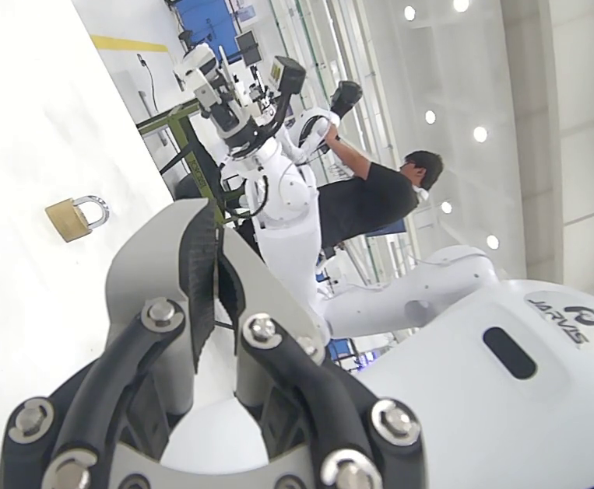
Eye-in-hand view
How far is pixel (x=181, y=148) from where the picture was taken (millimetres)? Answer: The camera is 1848 mm from pixel (x=181, y=148).
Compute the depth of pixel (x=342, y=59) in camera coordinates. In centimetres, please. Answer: I'd say 556.9 cm.
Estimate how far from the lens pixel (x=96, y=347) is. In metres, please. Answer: It's 0.372 m away.
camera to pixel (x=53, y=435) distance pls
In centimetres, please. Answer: That's 6.3 cm.
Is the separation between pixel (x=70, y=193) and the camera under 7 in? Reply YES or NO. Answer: NO
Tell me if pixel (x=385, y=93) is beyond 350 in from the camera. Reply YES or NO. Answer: NO
